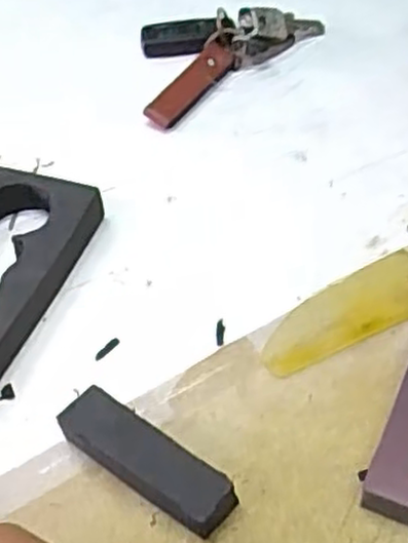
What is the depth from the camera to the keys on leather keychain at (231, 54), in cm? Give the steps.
Edges: (151, 124), (318, 20)
Actual span parallel to the image plane ~ 13.7 cm
Span in pixels = sqrt((318 - 151)**2 + (124 - 20)**2) = 197 px
Focal length ~ 750 px
Distance from the camera = focal length * actual span / span in pixels = 750 * 13.7 / 197 = 52.2 cm
